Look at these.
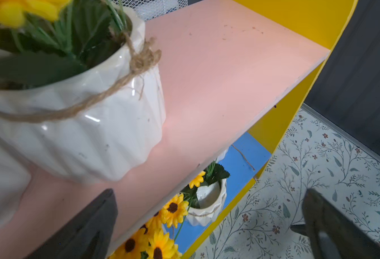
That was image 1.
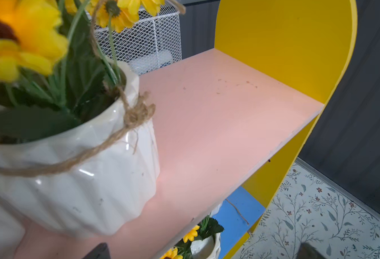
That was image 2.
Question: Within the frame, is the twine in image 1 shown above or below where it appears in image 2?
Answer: above

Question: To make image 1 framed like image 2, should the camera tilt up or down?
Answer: up

